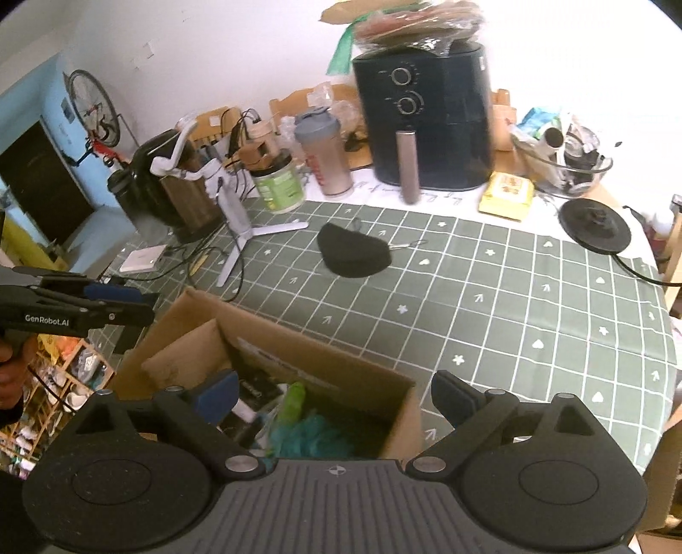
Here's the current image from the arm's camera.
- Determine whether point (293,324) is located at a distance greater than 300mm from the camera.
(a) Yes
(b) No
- a
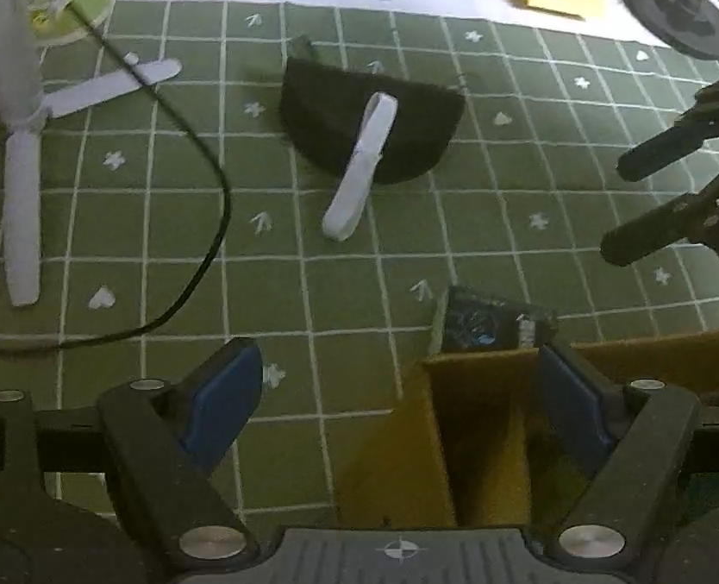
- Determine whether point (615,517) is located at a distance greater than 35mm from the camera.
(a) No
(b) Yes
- b
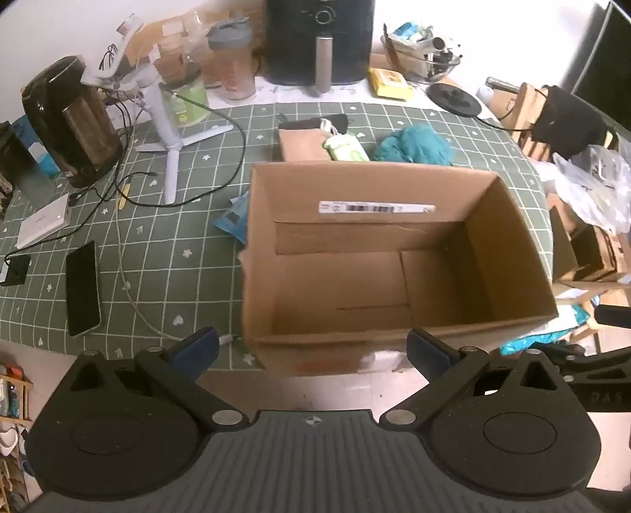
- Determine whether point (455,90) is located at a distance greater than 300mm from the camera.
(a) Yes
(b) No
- a
